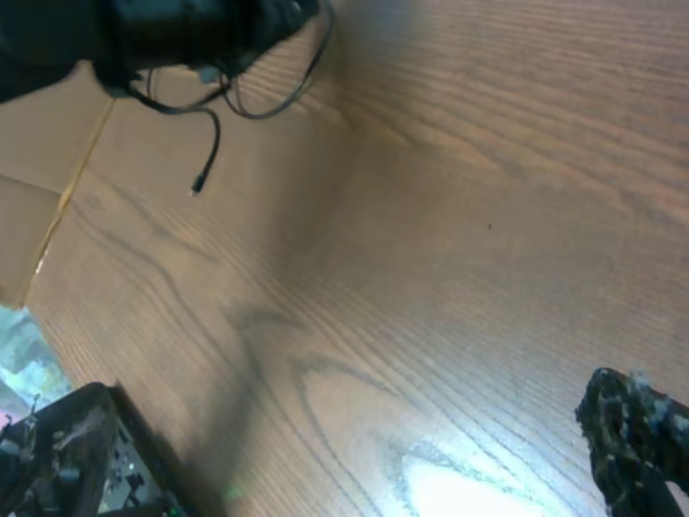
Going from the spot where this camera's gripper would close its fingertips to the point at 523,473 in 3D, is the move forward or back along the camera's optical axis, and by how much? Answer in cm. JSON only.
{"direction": "forward", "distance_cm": 19.3}

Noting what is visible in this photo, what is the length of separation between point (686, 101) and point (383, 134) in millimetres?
217

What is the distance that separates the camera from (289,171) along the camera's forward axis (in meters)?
0.47

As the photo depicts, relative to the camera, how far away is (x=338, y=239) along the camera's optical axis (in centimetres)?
41.5

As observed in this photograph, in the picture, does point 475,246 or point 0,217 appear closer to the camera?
point 475,246

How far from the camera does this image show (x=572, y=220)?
0.31 m

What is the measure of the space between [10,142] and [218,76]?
49.7 centimetres

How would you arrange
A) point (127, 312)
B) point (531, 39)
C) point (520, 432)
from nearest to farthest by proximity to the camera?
point (520, 432) < point (531, 39) < point (127, 312)

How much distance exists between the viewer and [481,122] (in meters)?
0.36

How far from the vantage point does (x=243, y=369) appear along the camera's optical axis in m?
0.45

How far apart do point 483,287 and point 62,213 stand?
0.73 m

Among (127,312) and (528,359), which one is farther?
(127,312)

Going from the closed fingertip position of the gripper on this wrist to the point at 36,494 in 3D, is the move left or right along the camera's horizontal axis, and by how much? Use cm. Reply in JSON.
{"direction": "left", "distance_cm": 4.9}

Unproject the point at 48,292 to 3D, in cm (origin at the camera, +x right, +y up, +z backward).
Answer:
(-47.6, -5.4, -73.4)

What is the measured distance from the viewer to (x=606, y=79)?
314mm

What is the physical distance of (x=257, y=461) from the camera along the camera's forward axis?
1.346 feet

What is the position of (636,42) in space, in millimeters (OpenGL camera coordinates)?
(193, 143, -308)

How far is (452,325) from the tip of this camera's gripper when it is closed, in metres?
0.25

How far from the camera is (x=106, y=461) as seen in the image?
93mm

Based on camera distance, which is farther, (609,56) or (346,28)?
(346,28)

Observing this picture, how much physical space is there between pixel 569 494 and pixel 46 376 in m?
0.93

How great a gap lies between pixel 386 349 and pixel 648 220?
0.637 ft

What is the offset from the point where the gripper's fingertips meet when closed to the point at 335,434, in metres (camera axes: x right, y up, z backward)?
(-0.006, -0.106, -0.276)

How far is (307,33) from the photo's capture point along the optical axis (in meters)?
0.51

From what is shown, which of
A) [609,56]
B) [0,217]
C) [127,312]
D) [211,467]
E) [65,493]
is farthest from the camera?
[0,217]

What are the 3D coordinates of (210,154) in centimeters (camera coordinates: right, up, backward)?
(-16.3, 12.6, -56.1)
